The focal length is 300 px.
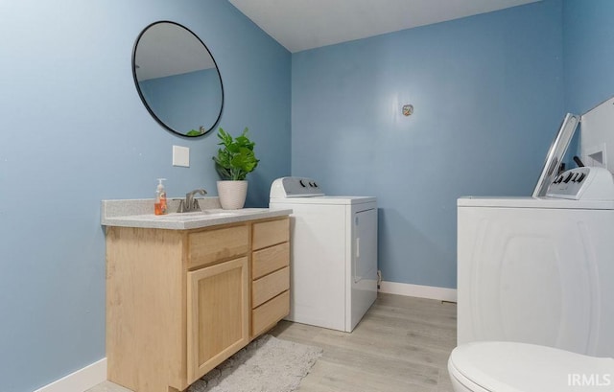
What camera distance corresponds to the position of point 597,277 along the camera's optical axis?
130 cm

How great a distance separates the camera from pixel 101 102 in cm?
148

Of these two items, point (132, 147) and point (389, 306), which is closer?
point (132, 147)

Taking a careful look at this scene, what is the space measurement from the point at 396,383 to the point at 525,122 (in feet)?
7.23

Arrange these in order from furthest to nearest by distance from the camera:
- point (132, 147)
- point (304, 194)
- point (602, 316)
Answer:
1. point (304, 194)
2. point (132, 147)
3. point (602, 316)

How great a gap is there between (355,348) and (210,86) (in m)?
2.01

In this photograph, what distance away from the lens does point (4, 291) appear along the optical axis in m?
1.16

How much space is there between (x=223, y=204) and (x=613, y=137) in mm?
2263

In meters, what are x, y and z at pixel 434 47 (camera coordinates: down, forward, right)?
(-1.32, 2.65, 1.13)

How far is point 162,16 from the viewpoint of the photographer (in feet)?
5.87

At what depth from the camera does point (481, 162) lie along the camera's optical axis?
251 cm

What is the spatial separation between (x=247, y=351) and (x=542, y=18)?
3.22 m

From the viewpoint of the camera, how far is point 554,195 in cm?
160

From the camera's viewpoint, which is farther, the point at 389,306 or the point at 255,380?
the point at 389,306

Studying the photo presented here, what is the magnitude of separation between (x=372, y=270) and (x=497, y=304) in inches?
45.2

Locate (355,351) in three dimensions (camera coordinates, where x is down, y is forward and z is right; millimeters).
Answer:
(924, 1774, 288)

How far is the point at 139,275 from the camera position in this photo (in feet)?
4.51

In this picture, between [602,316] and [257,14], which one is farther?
[257,14]

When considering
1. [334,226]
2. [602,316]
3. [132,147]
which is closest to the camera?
[602,316]

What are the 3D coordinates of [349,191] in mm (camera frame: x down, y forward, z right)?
(-48, 2961, 423)

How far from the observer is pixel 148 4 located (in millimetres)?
1701

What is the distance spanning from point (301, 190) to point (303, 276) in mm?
699

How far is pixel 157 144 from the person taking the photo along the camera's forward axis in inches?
69.3
